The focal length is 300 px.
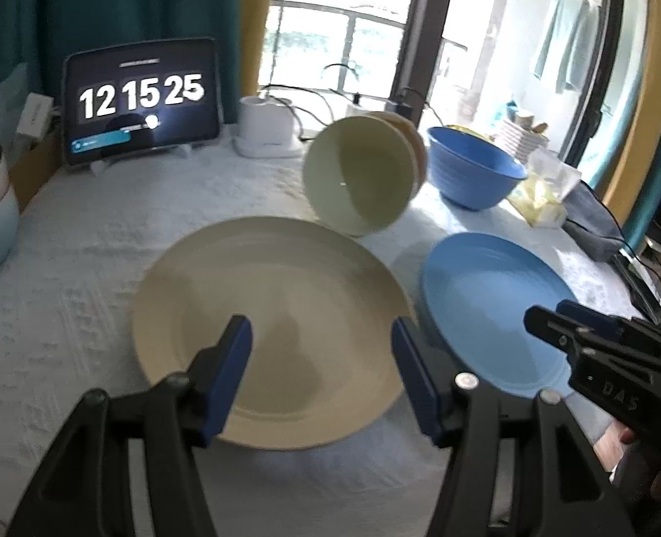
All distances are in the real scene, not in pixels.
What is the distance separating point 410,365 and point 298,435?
0.279 ft

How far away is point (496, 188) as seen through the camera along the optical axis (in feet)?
1.112

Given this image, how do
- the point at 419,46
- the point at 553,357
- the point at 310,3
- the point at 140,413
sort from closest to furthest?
the point at 140,413 < the point at 553,357 < the point at 419,46 < the point at 310,3

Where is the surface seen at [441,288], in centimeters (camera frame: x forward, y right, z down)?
(25.3, 9.8, 1.9)

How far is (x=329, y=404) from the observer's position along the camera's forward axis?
17.3 centimetres

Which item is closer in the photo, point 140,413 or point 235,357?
point 140,413

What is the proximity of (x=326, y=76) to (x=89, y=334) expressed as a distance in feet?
6.834

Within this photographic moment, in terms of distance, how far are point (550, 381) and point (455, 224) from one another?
233 millimetres

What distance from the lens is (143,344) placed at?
153 mm

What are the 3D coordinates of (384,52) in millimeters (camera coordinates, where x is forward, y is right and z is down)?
(1698, 401, -1514)

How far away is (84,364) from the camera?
0.146m

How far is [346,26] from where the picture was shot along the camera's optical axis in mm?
1500

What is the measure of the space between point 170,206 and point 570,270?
530 millimetres

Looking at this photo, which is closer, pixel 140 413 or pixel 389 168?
pixel 140 413

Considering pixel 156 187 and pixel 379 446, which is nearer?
pixel 379 446

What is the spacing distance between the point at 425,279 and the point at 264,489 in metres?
0.190

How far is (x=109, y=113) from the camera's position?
0.943 ft

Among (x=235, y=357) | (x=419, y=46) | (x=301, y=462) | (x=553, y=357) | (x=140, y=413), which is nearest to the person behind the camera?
(x=140, y=413)

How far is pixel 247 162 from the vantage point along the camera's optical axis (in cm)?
38.1

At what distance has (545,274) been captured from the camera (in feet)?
0.897

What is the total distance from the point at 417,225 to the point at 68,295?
1.205 feet

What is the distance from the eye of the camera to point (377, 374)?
190 mm

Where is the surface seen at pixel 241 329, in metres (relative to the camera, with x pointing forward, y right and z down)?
(0.106, -0.032, 0.023)
